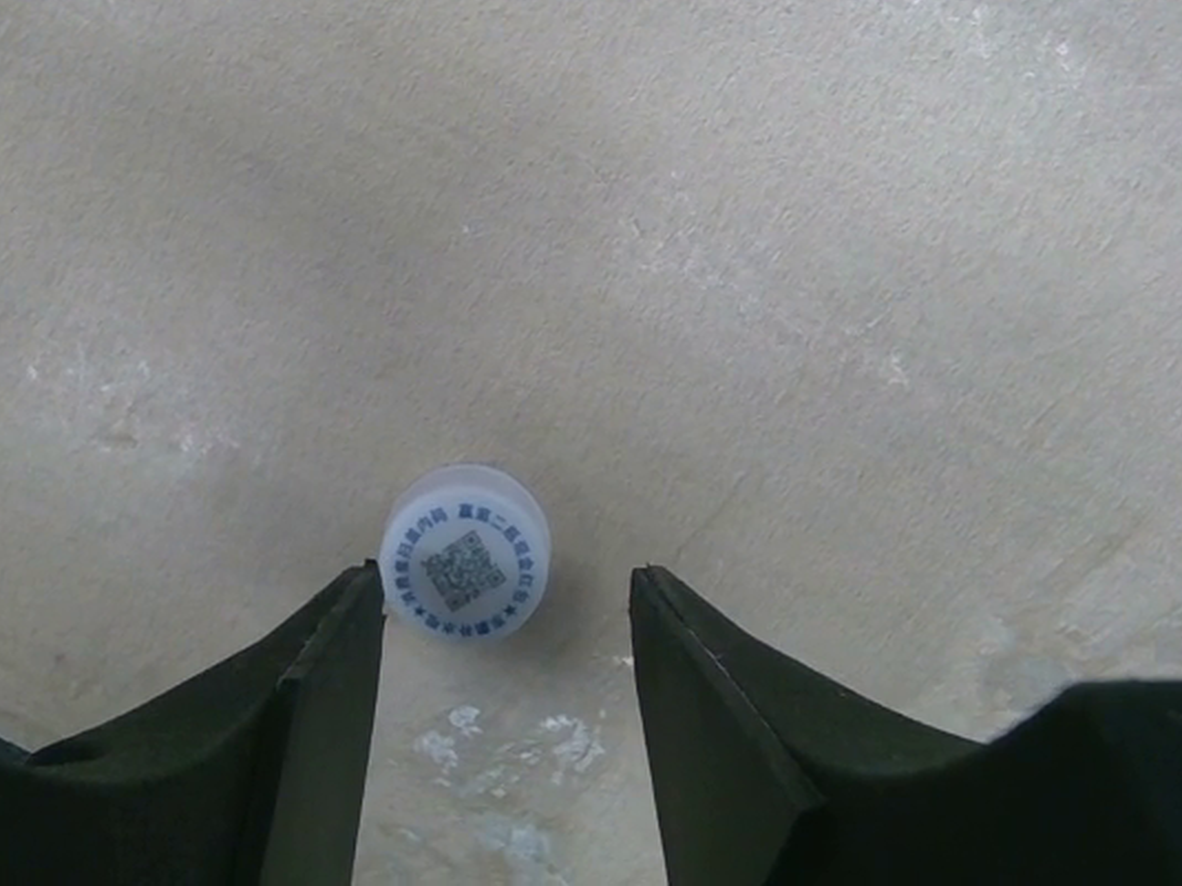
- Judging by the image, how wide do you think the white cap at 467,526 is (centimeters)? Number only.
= 2.9
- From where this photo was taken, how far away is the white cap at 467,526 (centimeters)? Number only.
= 16.3
